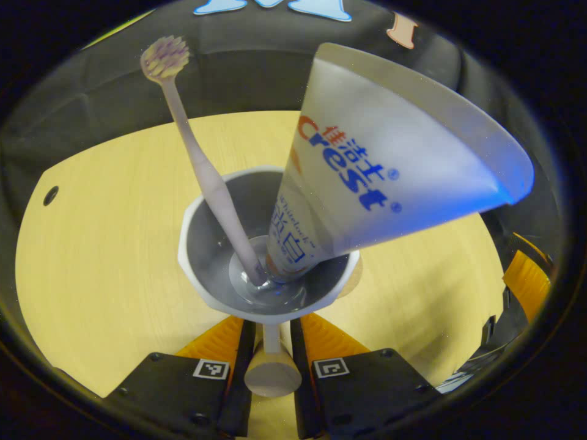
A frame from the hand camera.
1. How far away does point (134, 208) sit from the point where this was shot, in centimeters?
Estimated at 21.1 cm.
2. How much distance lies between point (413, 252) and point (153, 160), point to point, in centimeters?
Around 47.0 cm.
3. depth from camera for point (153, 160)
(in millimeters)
Depth: 263 mm.
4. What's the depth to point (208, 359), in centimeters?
Somewhere near 6.3 cm.
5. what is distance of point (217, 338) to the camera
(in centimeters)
8.5 cm from the camera.
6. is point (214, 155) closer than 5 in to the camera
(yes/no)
no
